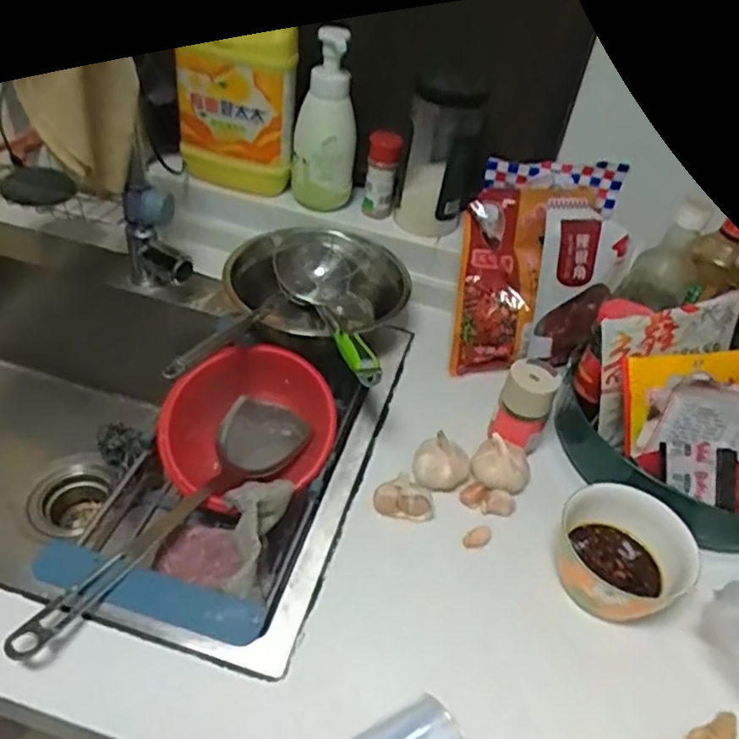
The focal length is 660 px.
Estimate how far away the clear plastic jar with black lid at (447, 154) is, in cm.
78.7
